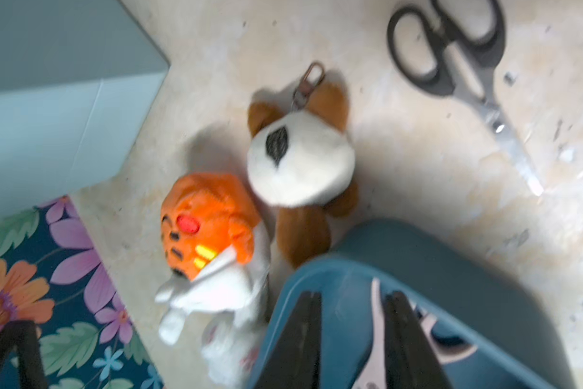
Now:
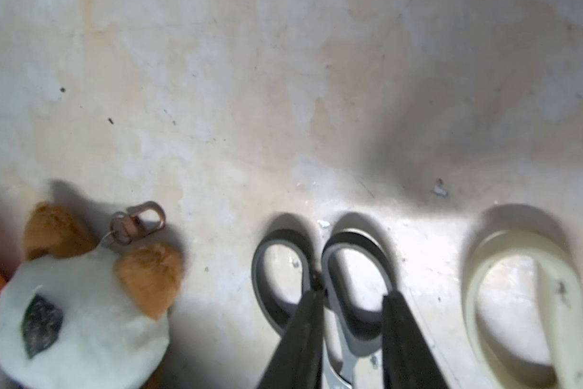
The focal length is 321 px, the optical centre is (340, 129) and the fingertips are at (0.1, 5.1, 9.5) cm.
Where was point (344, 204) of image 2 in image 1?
out of view
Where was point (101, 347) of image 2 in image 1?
[315, 144]
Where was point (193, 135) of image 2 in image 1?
out of view
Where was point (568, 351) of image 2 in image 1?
out of view
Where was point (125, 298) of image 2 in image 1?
[318, 118]
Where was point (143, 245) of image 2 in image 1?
[316, 91]
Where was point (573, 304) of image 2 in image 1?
out of view
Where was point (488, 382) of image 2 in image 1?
out of view
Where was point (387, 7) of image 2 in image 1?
out of view
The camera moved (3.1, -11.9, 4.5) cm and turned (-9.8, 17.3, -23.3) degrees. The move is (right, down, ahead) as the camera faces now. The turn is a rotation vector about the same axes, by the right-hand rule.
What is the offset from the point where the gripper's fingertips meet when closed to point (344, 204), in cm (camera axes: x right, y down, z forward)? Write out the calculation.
In image 1: out of view, so can't triangulate
Depth by eye ≈ 12.1 cm
Right of the camera ≈ 0.1 cm
Down from the camera ≈ 2.6 cm
From the fingertips = (right, down, depth) − fingertips = (0.1, 2.6, 12.1) − (0.1, 5.1, 9.5) = (0.0, -2.5, 2.6) cm
Would closing now pinch that exact spot? no
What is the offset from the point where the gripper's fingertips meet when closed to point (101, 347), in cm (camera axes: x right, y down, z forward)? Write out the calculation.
In image 1: (315, 144)
Lens distortion: small
Corrected for the turn = (315, 144) rotated by (9.8, -17.3, 23.3) degrees = (221, 56)
Disparity in y = 56 − 347 = -291 px
Pixels from centre = 56 − 129 = -73 px
Depth = (focal length × move down − pixels from centre × move ahead) / disparity = (321 × (-11.9) − (-73) × 4.5) / (-291) = (-3819.9 − (-328.5)) / (-291) = -3491.4 / (-291) = 12.0 cm
Right of the camera ≈ -9.0 cm
Down from the camera ≈ 7.6 cm
From the fingertips = (right, down, depth) − fingertips = (-9.0, 7.6, 12.0) − (0.1, 5.1, 9.5) = (-9.1, 2.5, 2.5) cm
Would closing now pinch that exact spot? no
